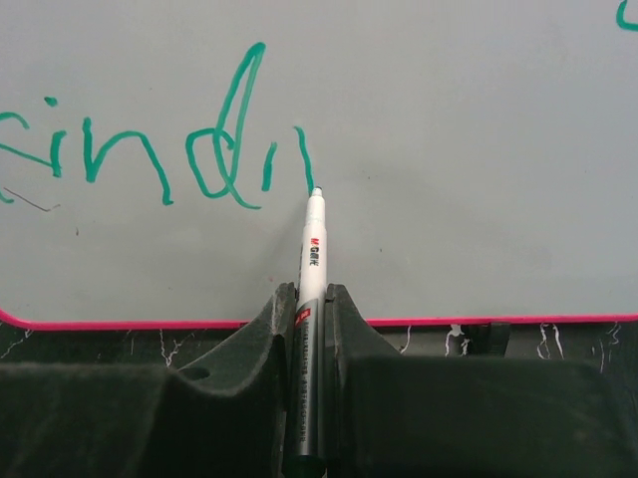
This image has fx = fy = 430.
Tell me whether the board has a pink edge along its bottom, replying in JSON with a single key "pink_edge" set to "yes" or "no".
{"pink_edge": "yes"}

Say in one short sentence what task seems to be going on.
A gripper is writing on a whiteboard with a marker.

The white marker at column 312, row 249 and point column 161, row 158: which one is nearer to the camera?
white marker at column 312, row 249

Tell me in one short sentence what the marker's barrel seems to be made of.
The barrel seems to be made of plastic.

